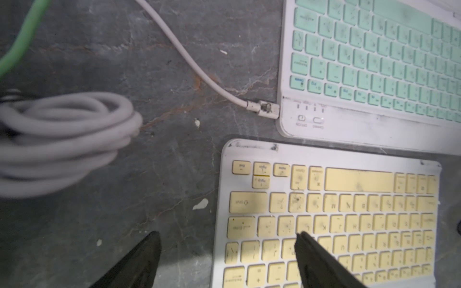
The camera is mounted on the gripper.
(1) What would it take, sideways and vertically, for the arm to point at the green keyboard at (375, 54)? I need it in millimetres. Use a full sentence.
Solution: The gripper is lined up with the green keyboard at (375, 54) once it moves 138 millimeters to the right and 92 millimeters up.
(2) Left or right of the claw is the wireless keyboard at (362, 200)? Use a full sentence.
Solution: In this image, the wireless keyboard at (362, 200) sits on the gripper's right.
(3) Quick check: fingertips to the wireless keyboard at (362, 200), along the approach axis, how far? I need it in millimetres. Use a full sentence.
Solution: Counting only the direction the gripper points, the wireless keyboard at (362, 200) is ahead of the jaw tips by 48 millimeters.
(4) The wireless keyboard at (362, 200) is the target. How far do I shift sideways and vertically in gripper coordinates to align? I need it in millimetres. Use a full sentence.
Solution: It's 123 millimeters to the right and 21 millimeters down in the gripper's frame.
